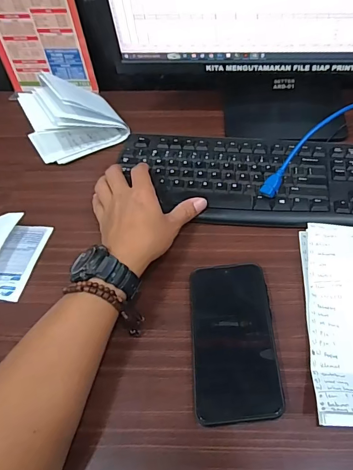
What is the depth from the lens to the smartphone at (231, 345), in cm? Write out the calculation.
Edges: (222, 266), (242, 422)
Physical span parallel to the image plane ≈ 15.5 cm
Apparent span = √((242 − 222)² + (422 − 266)²) = 157 px
Focal length ≈ 360 px
Depth = focal length × physical span ÷ apparent span = 360 × 15.5 ÷ 157 = 35.5 cm
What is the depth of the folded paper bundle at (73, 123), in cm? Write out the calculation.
Edges: (32, 145), (116, 112)
Physical span parallel to the image plane ≈ 13.2 cm
Apparent span = √((116 − 32)² + (145 − 112)²) = 90 px
Depth = focal length × physical span ÷ apparent span = 360 × 13.2 ÷ 90 = 52.8 cm
